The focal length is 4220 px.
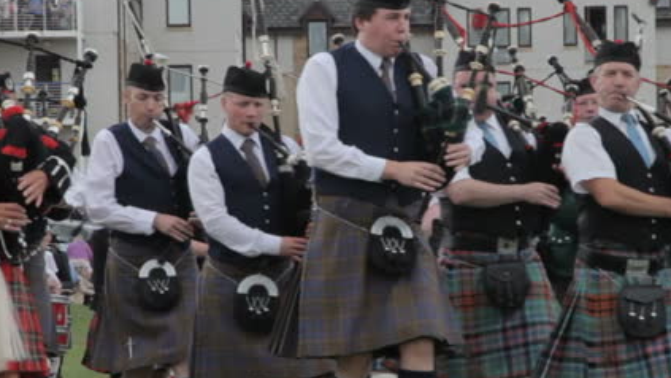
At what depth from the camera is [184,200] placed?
64.3ft

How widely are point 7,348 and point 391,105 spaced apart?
1.71 m

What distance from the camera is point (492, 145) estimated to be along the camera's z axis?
1843 centimetres

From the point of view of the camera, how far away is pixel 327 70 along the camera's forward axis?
1562cm

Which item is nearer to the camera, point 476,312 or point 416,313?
point 416,313

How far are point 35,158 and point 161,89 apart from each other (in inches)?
161

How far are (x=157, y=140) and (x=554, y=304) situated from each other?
7.39 feet

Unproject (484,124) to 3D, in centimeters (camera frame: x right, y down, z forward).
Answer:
(65, -28, 1849)

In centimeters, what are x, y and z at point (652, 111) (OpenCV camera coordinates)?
(127, -31, 1688)

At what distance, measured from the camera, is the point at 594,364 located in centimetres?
1630

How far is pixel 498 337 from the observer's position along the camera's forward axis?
18.0 m

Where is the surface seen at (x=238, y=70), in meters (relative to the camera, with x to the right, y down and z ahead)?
(-0.42, -0.52, 18.53)

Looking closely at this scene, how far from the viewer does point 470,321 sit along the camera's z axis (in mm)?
18118

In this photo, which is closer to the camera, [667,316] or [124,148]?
[667,316]

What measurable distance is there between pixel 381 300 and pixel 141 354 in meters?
3.94

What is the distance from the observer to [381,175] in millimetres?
15215

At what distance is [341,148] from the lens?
1530 centimetres

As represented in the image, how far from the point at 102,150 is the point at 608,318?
371 centimetres

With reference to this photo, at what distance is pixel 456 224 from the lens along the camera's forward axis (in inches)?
723

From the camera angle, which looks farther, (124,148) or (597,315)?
(124,148)

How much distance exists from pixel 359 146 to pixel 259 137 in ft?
9.48
